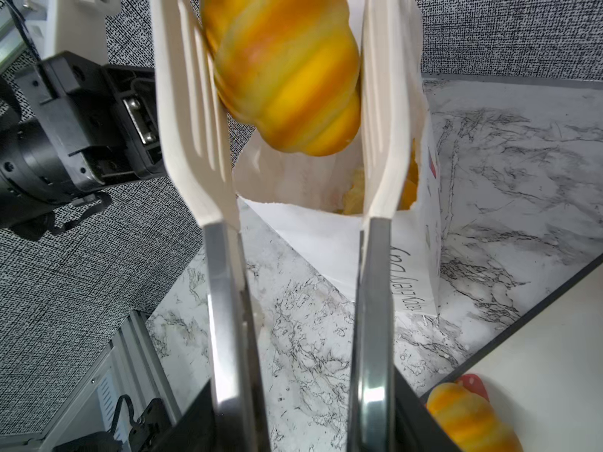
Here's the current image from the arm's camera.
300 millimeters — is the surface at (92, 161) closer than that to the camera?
yes
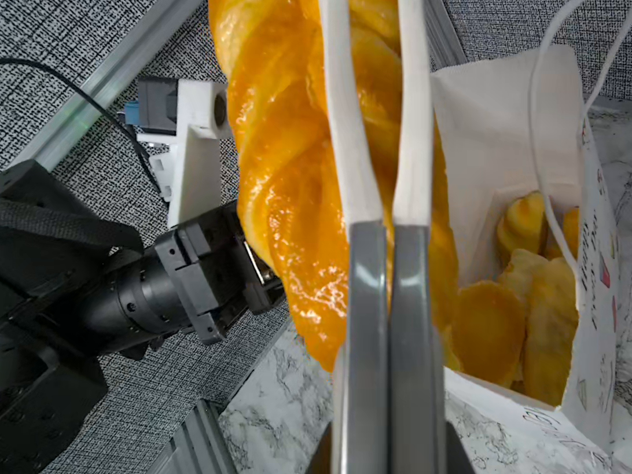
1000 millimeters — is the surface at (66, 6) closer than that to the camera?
yes
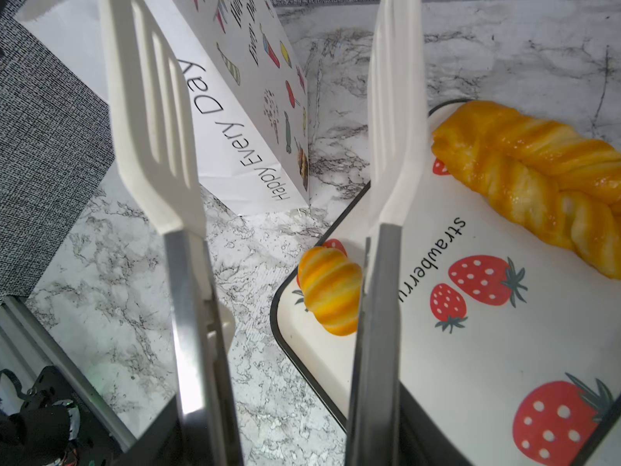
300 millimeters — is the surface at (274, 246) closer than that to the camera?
no
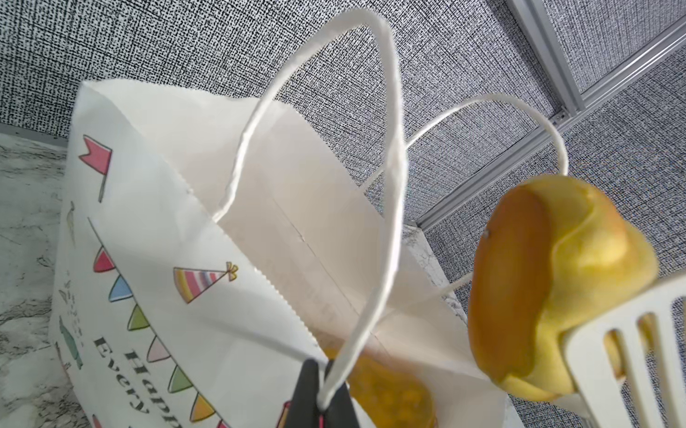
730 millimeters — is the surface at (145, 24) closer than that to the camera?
yes
